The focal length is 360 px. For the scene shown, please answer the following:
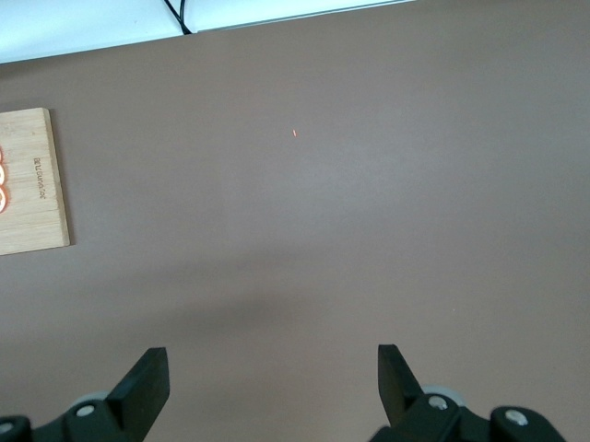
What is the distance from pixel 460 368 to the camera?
620 mm

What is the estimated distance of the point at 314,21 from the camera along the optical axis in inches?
23.65

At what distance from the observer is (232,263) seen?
2.026ft

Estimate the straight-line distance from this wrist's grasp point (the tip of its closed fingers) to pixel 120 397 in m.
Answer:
0.07

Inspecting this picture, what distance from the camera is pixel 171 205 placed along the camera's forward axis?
615mm

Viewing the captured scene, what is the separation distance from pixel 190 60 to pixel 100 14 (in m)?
0.16

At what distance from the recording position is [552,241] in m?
0.61

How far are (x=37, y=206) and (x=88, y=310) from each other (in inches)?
7.80

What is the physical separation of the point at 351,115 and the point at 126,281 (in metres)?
0.48

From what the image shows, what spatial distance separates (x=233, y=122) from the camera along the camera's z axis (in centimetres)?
60.9

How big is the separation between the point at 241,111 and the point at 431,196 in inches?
14.00

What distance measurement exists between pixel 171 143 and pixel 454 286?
1.802 ft

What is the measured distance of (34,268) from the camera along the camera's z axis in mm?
620

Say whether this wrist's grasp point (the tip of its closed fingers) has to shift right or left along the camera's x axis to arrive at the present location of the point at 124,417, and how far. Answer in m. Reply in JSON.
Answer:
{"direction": "left", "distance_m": 0.045}

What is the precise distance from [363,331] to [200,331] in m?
0.28

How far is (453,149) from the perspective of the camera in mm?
607

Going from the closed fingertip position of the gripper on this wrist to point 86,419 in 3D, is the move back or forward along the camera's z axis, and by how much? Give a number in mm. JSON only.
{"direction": "back", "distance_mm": 65}

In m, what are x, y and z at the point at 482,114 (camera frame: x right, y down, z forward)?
(0.316, -0.184, 0.604)

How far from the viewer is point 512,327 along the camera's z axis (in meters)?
0.62

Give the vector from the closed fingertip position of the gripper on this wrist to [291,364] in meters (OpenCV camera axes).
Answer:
(0.001, 0.189, 0.459)

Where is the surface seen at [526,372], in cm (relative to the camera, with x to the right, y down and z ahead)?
(40.3, 26.4, 62.0)

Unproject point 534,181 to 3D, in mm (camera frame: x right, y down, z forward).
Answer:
(407, -70, 607)
